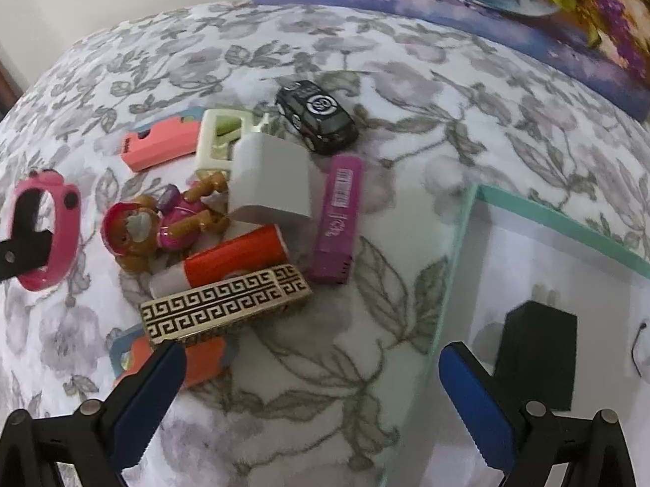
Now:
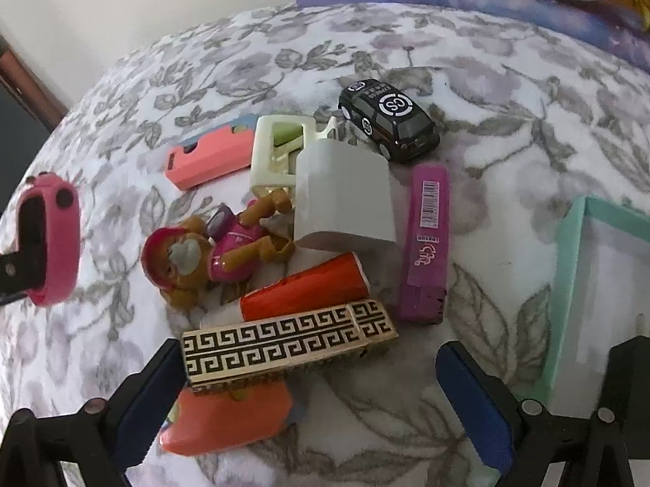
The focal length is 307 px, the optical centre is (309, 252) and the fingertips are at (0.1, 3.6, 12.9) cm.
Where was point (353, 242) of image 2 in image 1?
[275, 216]
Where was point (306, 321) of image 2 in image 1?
[238, 285]
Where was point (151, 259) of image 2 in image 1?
[109, 230]
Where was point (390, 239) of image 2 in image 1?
[307, 214]
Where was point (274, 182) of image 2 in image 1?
[215, 166]
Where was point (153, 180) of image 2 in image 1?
[108, 162]
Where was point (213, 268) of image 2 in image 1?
[161, 237]
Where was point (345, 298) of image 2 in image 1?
[268, 262]
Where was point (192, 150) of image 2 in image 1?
[145, 136]
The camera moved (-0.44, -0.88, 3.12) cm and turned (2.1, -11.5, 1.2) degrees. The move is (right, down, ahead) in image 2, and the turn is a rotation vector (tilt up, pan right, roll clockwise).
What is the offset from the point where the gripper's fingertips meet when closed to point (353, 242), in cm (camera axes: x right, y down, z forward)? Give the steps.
Match in image 1: (275, 216)
Lens distortion: small
Corrected for the turn = (275, 216) rotated by (-2.1, 11.5, -1.2) degrees = (336, 228)
Parallax in x = 336 − 353 = -17 px
Pixels from centre = 336 − 309 = 27 px
Depth = (focal length × move right − pixels from centre × move ahead) ÷ parallax = (307 × (-0.44) − 27 × 3.12) ÷ (-17) = (-135.08 − 84.24) ÷ (-17) = -219.32 ÷ (-17) = 12.9 cm
Right of the camera = (x − centre x) × depth ÷ focal length = (353 − 309) × 12.9 ÷ 307 = 1.8 cm
Down from the camera = (y − centre y) × depth ÷ focal length = (242 − 252) × 12.9 ÷ 307 = -0.4 cm
From the fingertips = (right, down, depth) − fingertips = (1.8, -0.4, 12.9) − (0.1, 3.6, 12.9) = (1.7, -4.0, 0.0) cm
Between the fingers? no
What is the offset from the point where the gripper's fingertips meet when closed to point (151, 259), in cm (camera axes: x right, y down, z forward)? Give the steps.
Match in image 1: (109, 230)
Lens distortion: too large to triangulate
Estimated depth ≈ 13.3 cm
Right of the camera ≈ -7.6 cm
Down from the camera ≈ 0.4 cm
From the fingertips = (right, down, depth) − fingertips = (-7.6, 0.4, 13.3) − (0.1, 3.6, 12.9) = (-7.7, -3.2, 0.4) cm
Between the fingers? no
